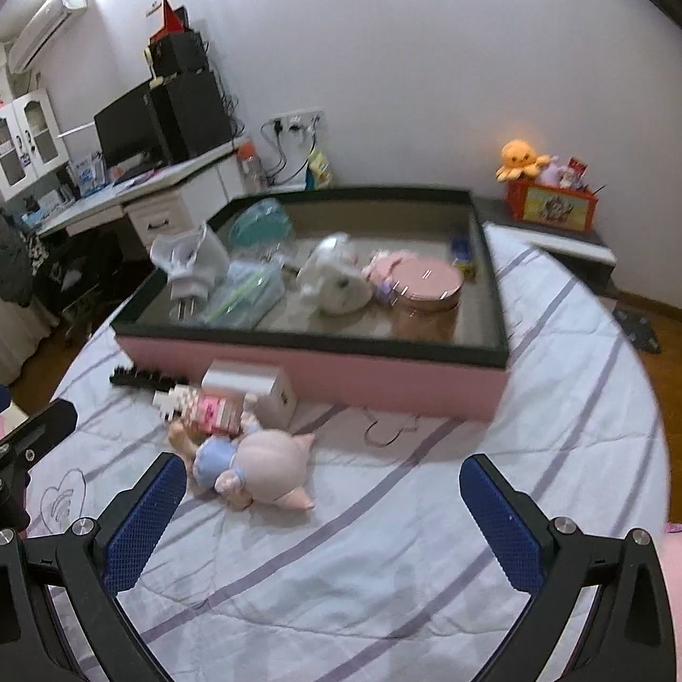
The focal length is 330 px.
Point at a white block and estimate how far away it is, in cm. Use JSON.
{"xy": [269, 385], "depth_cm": 18.2}
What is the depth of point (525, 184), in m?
0.828
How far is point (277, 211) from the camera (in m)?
0.319
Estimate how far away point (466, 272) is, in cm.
26.0
